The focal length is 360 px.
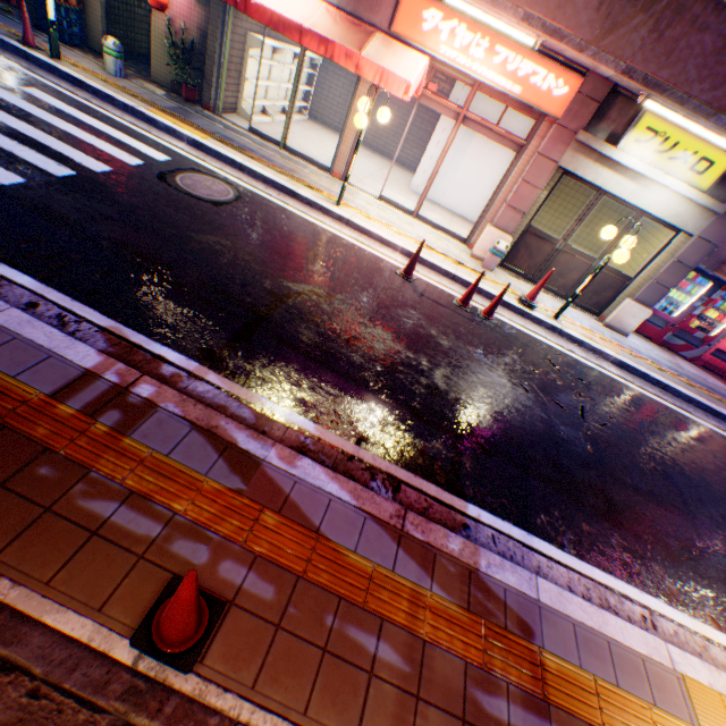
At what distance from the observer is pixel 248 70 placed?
10367 millimetres

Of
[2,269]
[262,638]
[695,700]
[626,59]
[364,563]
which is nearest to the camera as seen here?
[262,638]

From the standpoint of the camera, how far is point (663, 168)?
7.62 meters

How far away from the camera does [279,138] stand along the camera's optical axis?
10938 mm

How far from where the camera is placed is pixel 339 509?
10.4 ft

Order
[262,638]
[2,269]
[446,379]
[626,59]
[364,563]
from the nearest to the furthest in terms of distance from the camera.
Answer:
1. [262,638]
2. [364,563]
3. [2,269]
4. [446,379]
5. [626,59]

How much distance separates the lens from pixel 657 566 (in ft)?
14.4

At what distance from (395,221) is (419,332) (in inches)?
176

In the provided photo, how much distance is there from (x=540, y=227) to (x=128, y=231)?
11319 mm

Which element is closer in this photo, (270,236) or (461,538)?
(461,538)

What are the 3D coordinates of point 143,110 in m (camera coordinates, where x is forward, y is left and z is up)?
(8.34, 5.04, 5.80)

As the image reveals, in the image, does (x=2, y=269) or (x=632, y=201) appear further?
(x=632, y=201)

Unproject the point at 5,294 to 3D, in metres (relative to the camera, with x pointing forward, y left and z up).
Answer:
(3.69, 3.63, 0.70)

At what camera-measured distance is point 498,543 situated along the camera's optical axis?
3762mm

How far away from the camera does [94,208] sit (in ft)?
17.5

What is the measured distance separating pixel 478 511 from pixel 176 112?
11119 millimetres

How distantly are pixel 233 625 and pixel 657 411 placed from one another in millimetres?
8808

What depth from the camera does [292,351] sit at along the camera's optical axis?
15.5ft

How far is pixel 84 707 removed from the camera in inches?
71.7

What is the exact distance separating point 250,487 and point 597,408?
6.42 meters

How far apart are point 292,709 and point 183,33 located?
13.6 meters

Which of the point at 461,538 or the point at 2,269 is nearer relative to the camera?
the point at 461,538

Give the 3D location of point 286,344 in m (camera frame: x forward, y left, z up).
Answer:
(4.77, 1.01, 0.25)
